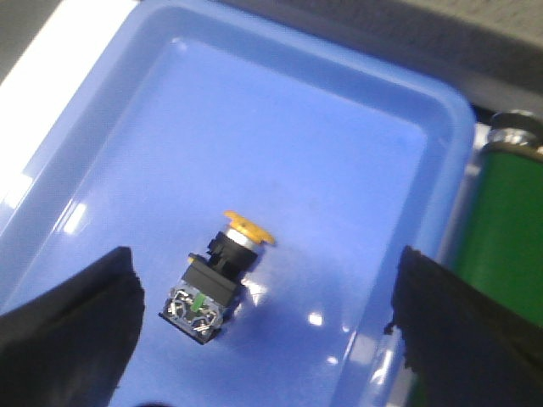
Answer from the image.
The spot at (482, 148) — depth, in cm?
25.2 cm or so.
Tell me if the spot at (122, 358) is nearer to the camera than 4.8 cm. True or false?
False
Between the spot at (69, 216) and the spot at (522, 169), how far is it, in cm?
Roughly 28.4 cm.
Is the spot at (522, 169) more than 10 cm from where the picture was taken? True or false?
True
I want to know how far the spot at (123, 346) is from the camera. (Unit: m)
Roughly 0.094 m.
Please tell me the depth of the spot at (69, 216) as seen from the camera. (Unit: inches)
11.5 in, roughly.
